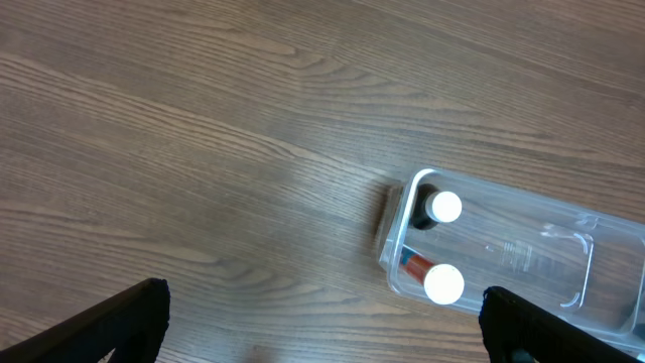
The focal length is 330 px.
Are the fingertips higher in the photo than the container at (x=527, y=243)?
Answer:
No.
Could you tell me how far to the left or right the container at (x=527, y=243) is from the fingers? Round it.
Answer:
Right: 11in.
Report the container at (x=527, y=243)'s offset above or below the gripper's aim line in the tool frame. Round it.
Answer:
Down: 8in.
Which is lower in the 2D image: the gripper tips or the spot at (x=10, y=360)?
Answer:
The spot at (x=10, y=360).
